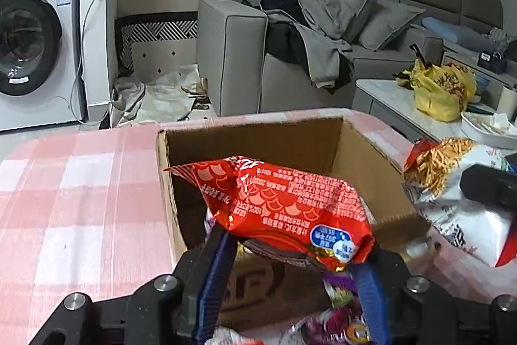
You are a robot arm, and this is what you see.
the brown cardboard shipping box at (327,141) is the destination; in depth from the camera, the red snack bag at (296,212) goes farther
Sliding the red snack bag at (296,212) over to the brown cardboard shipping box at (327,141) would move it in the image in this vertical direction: up.
